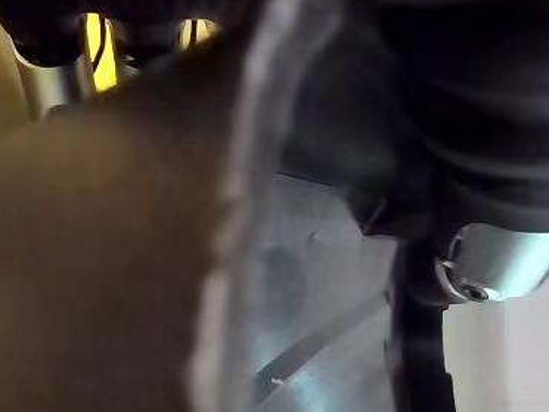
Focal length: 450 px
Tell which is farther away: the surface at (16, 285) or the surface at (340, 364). surface at (340, 364)
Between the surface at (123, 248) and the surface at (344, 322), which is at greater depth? surface at (344, 322)
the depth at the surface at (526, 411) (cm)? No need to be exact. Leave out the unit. 63
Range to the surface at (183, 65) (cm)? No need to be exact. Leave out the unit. 7
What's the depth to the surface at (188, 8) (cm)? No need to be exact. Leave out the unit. 6
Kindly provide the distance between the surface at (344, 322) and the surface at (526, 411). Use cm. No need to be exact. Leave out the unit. 69
